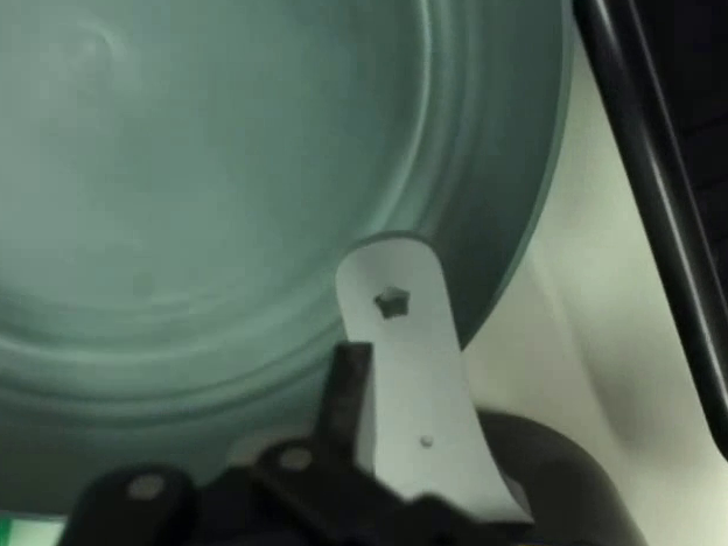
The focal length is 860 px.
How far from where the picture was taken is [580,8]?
0.677 ft

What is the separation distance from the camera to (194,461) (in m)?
0.258

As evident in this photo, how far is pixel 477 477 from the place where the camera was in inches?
7.84

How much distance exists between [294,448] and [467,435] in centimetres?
8.7

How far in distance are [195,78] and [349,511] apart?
0.560 feet

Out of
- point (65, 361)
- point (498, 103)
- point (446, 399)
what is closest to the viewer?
point (446, 399)

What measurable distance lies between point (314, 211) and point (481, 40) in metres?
0.071

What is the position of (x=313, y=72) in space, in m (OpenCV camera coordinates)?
(-0.014, -0.056, 0.240)

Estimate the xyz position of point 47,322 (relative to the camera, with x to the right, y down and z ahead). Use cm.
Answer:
(-9.4, 1.5, 26.6)

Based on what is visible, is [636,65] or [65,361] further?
[65,361]

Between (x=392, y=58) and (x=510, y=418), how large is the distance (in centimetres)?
11.9

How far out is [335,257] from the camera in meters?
0.258

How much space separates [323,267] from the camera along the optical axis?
259mm

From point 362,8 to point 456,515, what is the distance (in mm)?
169

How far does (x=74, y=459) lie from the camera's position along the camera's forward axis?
25.8 cm

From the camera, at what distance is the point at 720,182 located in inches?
9.81

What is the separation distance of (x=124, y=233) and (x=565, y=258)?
5.18 inches

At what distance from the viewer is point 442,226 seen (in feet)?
0.787

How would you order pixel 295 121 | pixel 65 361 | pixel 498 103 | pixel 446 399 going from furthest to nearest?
pixel 65 361
pixel 295 121
pixel 498 103
pixel 446 399

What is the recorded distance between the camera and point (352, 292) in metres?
0.190

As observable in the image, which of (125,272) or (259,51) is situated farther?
(125,272)

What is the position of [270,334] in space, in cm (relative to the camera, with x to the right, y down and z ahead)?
(-2.8, 1.9, 26.6)
